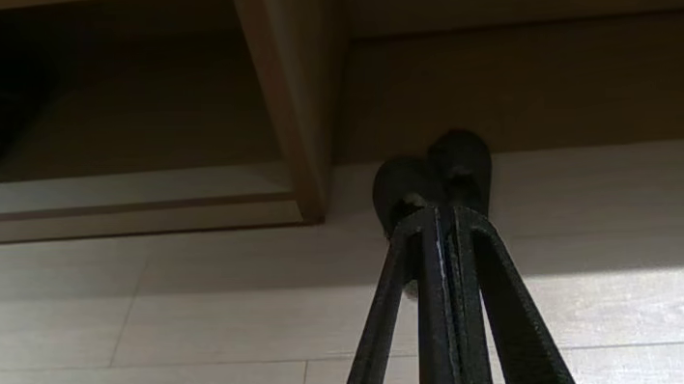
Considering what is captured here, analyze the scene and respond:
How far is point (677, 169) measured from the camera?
3.208 ft

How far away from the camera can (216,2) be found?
132.0cm

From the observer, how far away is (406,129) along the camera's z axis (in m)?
1.155

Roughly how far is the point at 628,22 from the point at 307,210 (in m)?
0.786

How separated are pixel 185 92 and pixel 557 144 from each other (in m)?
0.695

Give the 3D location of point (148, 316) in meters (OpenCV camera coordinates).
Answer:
(-0.289, 0.190, 0.956)

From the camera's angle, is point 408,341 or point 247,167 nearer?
point 408,341

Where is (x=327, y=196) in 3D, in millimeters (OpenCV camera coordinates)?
(-19, 8, 1050)

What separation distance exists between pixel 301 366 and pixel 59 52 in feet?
3.137

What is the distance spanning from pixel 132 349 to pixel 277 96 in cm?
42.2

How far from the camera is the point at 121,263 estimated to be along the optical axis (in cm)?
104.4

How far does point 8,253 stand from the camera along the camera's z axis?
110.9 cm

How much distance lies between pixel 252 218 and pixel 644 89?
0.739 meters

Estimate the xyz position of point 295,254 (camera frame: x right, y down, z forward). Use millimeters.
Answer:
(-70, 99, 996)

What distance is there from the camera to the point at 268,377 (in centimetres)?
84.6

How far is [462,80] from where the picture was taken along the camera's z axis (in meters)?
1.231

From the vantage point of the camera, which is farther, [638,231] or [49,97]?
[49,97]

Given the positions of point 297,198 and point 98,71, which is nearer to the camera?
point 297,198

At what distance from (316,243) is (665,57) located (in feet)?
2.484

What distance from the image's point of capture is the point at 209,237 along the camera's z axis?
41.41 inches

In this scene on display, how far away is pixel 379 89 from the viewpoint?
125.5 cm
